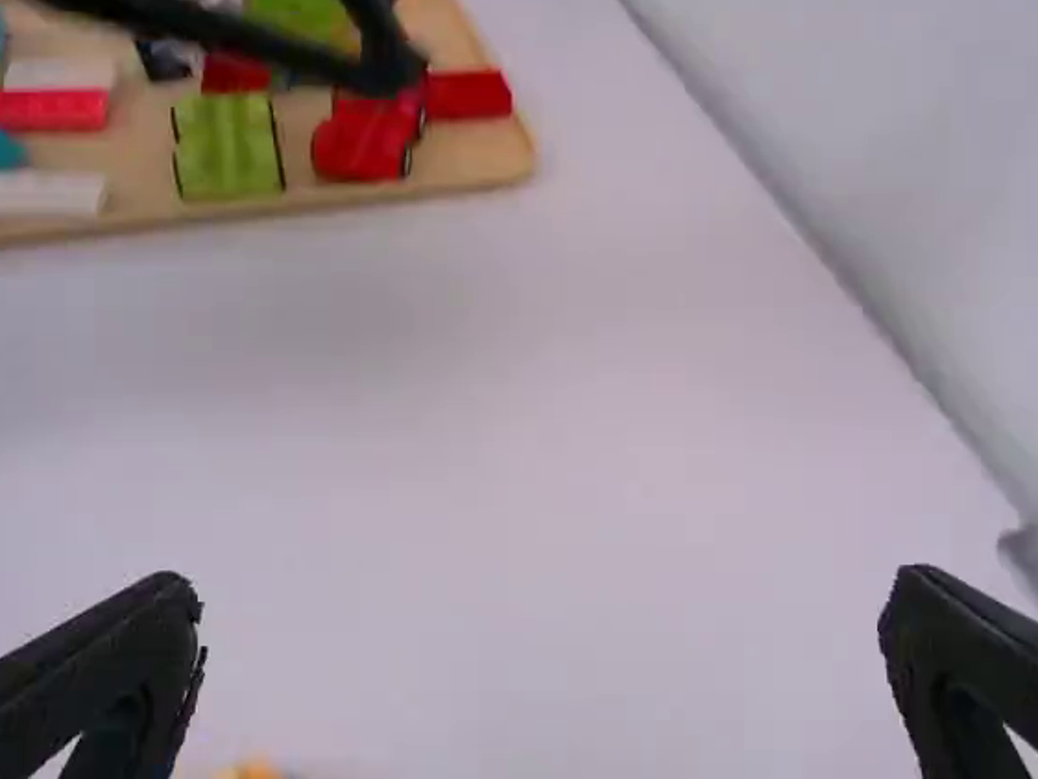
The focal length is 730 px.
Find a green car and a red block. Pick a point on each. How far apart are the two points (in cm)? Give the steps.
Green car: pixel (228, 159), depth: about 43.9 cm
Red block: pixel (457, 95), depth: about 52.1 cm
Difference in the image plane: about 14.7 cm
Depth difference = 52.1 - 43.9 = 8.2 cm
Total distance = sqrt(difference in the image plane^2 + depth difference^2) = sqrt(14.7^2 + 8.2^2) = 16.8 cm
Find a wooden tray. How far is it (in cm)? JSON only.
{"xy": [460, 159], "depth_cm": 50.6}
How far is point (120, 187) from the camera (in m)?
0.44
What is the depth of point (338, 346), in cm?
39.4
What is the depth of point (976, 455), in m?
0.41
